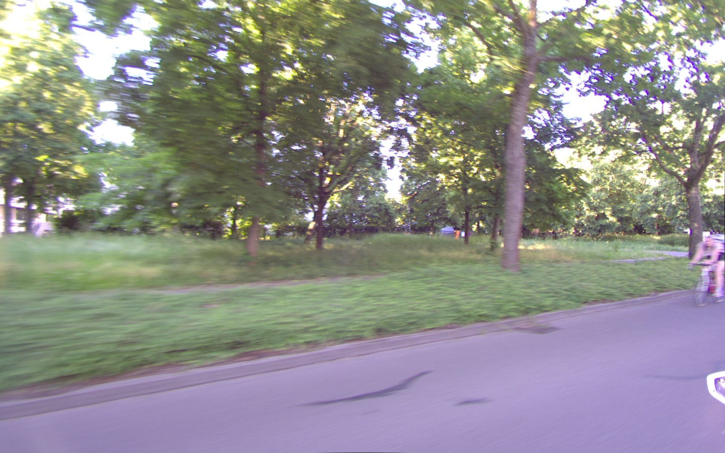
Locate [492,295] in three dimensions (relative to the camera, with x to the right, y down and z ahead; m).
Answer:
(2.35, 1.17, 6.86)

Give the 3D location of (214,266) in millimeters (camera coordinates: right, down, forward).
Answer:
(-4196, 998, 10367)

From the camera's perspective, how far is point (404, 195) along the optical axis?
41219 millimetres

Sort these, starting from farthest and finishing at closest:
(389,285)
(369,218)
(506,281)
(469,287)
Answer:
1. (369,218)
2. (506,281)
3. (469,287)
4. (389,285)

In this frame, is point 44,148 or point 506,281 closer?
point 506,281

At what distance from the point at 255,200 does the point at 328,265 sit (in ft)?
10.8

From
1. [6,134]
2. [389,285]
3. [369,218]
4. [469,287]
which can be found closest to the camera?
[389,285]

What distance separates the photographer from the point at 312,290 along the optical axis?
654 centimetres

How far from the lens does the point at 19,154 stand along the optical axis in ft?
53.0

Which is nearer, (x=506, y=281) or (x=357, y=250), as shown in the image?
(x=506, y=281)

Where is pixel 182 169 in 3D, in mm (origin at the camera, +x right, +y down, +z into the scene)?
(-4562, -1432, 9300)

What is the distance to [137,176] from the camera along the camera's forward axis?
950 cm

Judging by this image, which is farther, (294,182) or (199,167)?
(294,182)

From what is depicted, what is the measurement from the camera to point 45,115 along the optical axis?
16.7m

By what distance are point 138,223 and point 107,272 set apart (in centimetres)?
129

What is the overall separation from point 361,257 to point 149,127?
25.2ft

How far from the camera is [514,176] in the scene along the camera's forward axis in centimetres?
894

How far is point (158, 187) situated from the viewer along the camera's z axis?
30.5 feet

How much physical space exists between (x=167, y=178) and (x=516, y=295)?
337 inches

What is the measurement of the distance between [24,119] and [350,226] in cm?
2363

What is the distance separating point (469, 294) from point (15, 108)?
64.8ft

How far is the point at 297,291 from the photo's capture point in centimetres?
650

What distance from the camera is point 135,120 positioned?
26.5 ft
